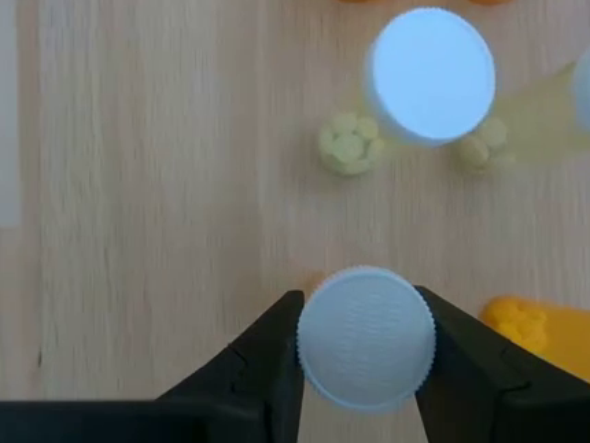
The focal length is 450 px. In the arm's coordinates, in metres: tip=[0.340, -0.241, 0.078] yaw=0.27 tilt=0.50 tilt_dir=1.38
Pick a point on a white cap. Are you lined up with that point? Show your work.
White cap: at (367, 336)
Going straight down, the gripper lands at: (351, 308)
Gap right in the picture ≈ -0.006 m (measured parallel to the ground, though from here the point appears right of the landing spot)
Gap up in the picture ≈ -0.003 m
Picture right, in the arm's axes = (cos(yaw), sin(yaw)) = (cos(0.27), sin(0.27)) = (0.964, 0.267)
Picture up, in the arm's axes = (-sin(yaw), cos(yaw)) = (-0.267, 0.964)
Move = gap right · picture right + gap up · picture up = -0.006 · (0.964, 0.267) + (-0.003) · (-0.267, 0.964) = (-0.005, -0.004) m
Target = tip + move = (0.340, -0.241) + (-0.005, -0.004) = (0.335, -0.245) m
Distance to move = √((-0.005)² + (-0.004)²) = 0.006 m
Lined up (within 0.02 m)? 0.006 < 0.02, so yes
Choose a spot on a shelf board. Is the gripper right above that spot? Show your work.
Shelf board: at (137, 189)
Going straight down, the gripper lands at: (351, 308)
Gap right in the picture ≈ -0.055 m
Gap up in the picture ≈ 0.033 m
Picture right, in the arm's axes = (cos(yaw), sin(yaw)) = (cos(0.27), sin(0.27)) = (0.964, 0.267)
Picture up, in the arm's axes = (-sin(yaw), cos(yaw)) = (-0.267, 0.964)
Move = gap right · picture right + gap up · picture up = -0.055 · (0.964, 0.267) + 0.033 · (-0.267, 0.964) = (-0.062, 0.017) m
Target = tip + move = (0.340, -0.241) + (-0.062, 0.017) = (0.278, -0.224) m
Distance to move = √((-0.062)² + 0.017²) = 0.064 m
Lined up (within 0.02 m)? 0.064 ≥ 0.02, so no
